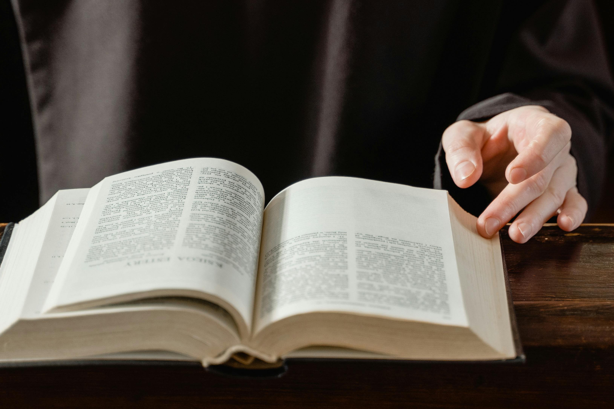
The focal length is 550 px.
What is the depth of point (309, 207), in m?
0.366
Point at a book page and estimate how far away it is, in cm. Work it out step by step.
Position in the image: (166, 237)
Edge pixels: (61, 265), (262, 210)
Apparent size = sqrt((262 - 61)^2 + (265 - 210)^2) = 208 px
Real size: about 12.5 cm
Depth = focal length * real size / apparent size = 550 * 12.5 / 208 = 33.1 cm
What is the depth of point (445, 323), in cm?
30.2
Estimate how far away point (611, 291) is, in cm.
36.2
